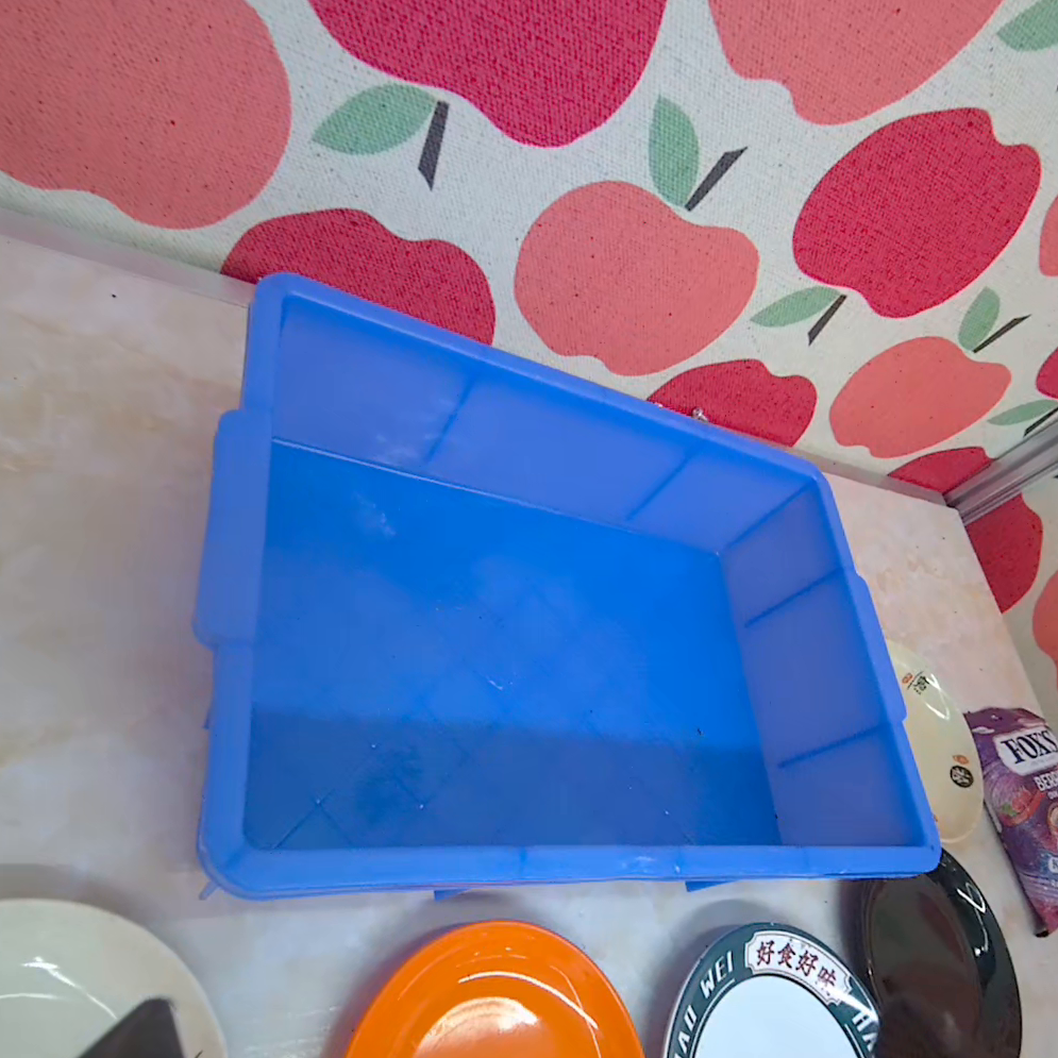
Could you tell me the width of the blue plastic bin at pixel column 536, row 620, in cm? 23.8 centimetres
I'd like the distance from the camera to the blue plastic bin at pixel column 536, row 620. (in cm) 42.4 centimetres
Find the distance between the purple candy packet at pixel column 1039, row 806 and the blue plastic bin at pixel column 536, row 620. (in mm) 451 millimetres
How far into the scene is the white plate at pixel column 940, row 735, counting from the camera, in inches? 22.7 inches
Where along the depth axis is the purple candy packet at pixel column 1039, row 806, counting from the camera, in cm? 57.0 centimetres
